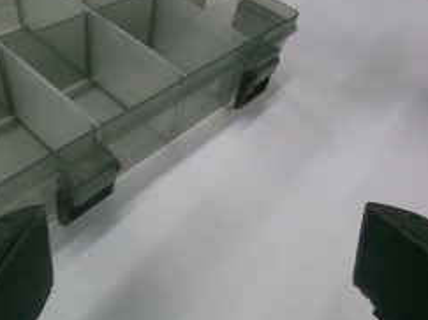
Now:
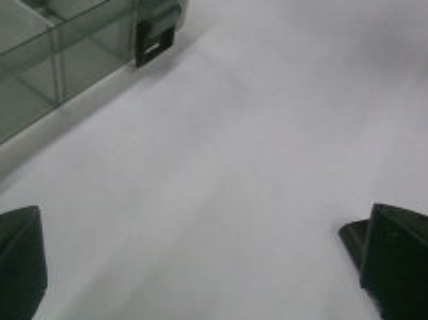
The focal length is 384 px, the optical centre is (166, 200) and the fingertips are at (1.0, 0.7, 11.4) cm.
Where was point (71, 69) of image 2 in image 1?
[186, 112]
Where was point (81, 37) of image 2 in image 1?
[202, 85]
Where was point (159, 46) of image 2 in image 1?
[253, 92]
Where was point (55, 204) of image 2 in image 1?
[169, 227]
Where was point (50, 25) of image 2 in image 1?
[183, 75]
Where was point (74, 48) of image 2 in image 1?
[195, 94]
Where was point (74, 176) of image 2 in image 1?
[185, 205]
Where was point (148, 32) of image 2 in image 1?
[252, 81]
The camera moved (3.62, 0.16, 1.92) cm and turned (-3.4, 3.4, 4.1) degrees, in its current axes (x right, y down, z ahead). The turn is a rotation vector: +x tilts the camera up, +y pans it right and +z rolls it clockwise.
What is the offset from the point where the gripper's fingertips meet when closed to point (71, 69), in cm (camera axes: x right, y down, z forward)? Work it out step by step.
Same point in image 1: (186, 112)
Lens distortion: small
Corrected for the turn = (186, 112) rotated by (3.4, -3.4, -4.1) degrees = (156, 87)
Disparity in x = 156 − 71 = 85 px
Pixels from centre = 156 − 166 = -10 px
Depth = (focal length × move right − pixels from centre × move ahead) / disparity = (384 × 3.62 − (-10) × 1.92) / 85 = (1390.08 − (-19.2)) / 85 = 1409.28 / 85 = 16.6 cm
Right of the camera = (x − centre x) × depth / focal length = (71 − 166) × 16.6 / 384 = -4.1 cm
Down from the camera = (y − centre y) × depth / focal length = (69 − 200) × 16.6 / 384 = -5.7 cm
From the fingertips = (right, down, depth) − fingertips = (-4.1, -5.7, 16.6) − (1.0, 0.7, 11.4) = (-5.1, -6.4, 5.2) cm
Between the fingers? no
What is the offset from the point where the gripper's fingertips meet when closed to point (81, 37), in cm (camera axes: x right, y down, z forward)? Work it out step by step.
Same point in image 1: (202, 85)
Lens distortion: small
Corrected for the turn = (202, 85) rotated by (3.4, -3.4, -4.1) degrees = (170, 59)
Disparity in x = 170 − 81 = 89 px
Pixels from centre = 170 − 166 = 4 px
Depth = (focal length × move right − pixels from centre × move ahead) / disparity = (384 × 3.62 − 4 × 1.92) / 89 = (1390.08 − 7.68) / 89 = 1382.4 / 89 = 15.5 cm
Right of the camera = (x − centre x) × depth / focal length = (81 − 166) × 15.5 / 384 = -3.4 cm
Down from the camera = (y − centre y) × depth / focal length = (37 − 200) × 15.5 / 384 = -6.6 cm
From the fingertips = (right, down, depth) − fingertips = (-3.4, -6.6, 15.5) − (1.0, 0.7, 11.4) = (-4.4, -7.3, 4.1) cm
Between the fingers? no
